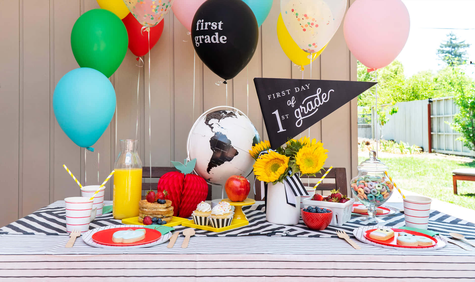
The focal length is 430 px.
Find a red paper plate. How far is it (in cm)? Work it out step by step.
Position in the image: (395, 238)
Edges: (363, 235), (436, 241)
Apparent size = sqrt((436 - 363)**2 + (241 - 235)**2) = 73 px
True size ~ 18.0 cm
Distance = focal length * true size / apparent size = 430 * 18.0 / 73 = 106.0 cm
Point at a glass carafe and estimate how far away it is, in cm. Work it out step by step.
Position in the image: (127, 181)
Edges: (124, 218), (130, 140)
Apparent size = sqrt((130 - 124)**2 + (218 - 140)**2) = 78 px
True size ~ 23.2 cm
Distance = focal length * true size / apparent size = 430 * 23.2 / 78 = 127.9 cm
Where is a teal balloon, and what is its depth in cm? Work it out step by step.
Position in the image: (84, 105)
Edges: (84, 67), (84, 146)
Apparent size = 146 - 67 = 79 px
True size ~ 28.6 cm
Distance = focal length * true size / apparent size = 430 * 28.6 / 79 = 155.7 cm
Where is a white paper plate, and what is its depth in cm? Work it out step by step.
Position in the image: (364, 240)
Edges: (353, 234), (444, 246)
Apparent size = sqrt((444 - 353)**2 + (246 - 234)**2) = 92 px
True size ~ 23.2 cm
Distance = focal length * true size / apparent size = 430 * 23.2 / 92 = 108.4 cm
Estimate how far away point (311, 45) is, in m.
1.538
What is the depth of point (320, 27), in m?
1.477
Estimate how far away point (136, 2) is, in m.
1.495
